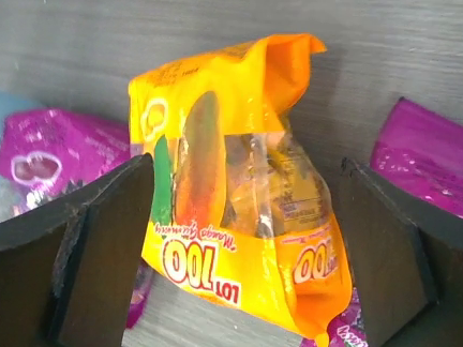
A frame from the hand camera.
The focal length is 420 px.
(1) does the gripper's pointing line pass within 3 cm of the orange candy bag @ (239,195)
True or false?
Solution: false
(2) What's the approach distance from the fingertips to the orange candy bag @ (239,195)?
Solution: 2.5 cm or so.
